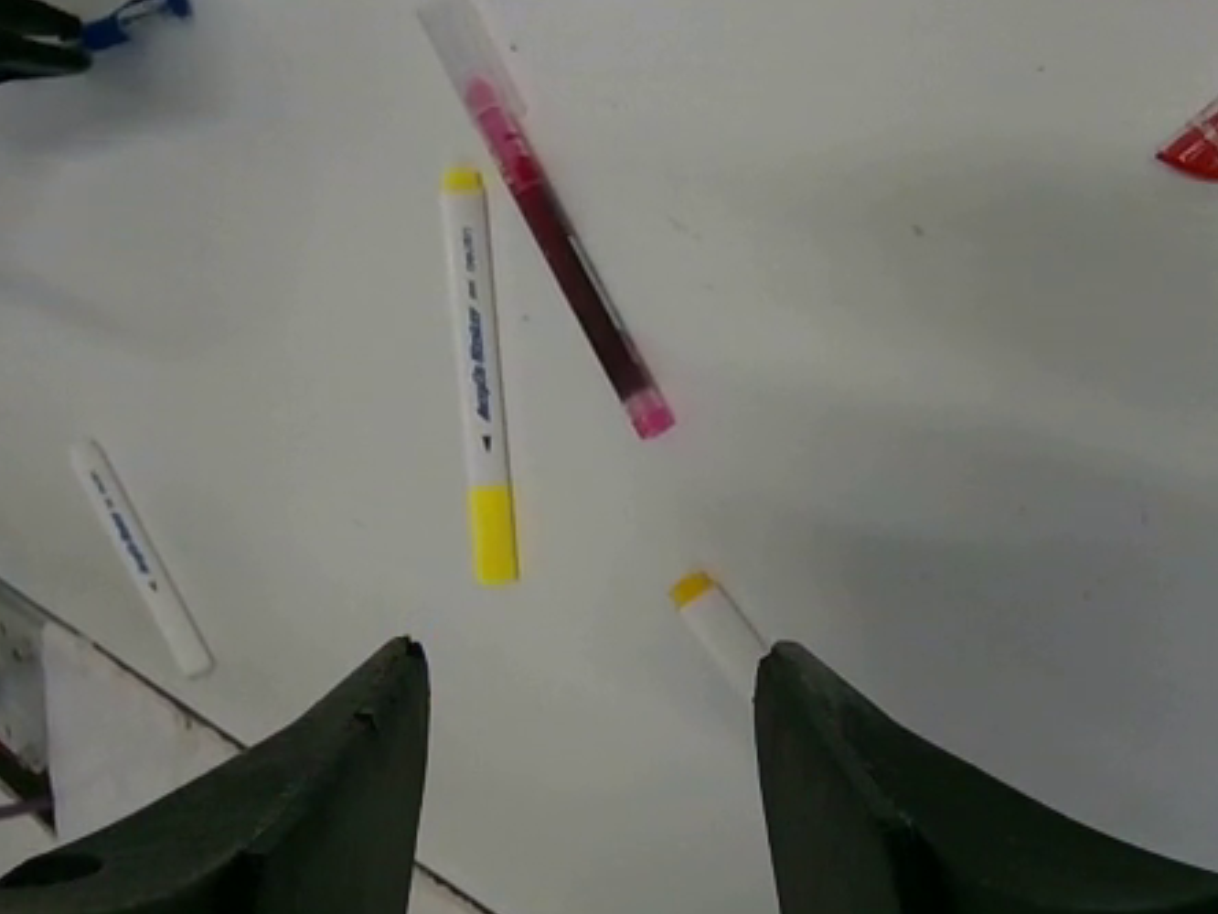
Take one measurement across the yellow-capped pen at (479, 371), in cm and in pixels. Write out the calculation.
True size ≈ 12.2 cm
Edges: (462, 168), (497, 583)
Size in the image = sqrt((497 - 462)^2 + (583 - 168)^2) = 416 px
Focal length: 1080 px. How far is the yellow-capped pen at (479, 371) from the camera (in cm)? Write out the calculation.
Distance from the camera = focal length * true size / size in the image = 1080 * 12.2 / 416 = 31.7 cm
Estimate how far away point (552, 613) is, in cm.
32.3
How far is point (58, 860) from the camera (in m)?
0.077
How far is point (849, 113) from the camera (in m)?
0.241
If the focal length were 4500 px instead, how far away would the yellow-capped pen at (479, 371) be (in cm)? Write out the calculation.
Distance from the camera = focal length * true size / size in the image = 4500 * 12.2 / 416 = 132.0 cm
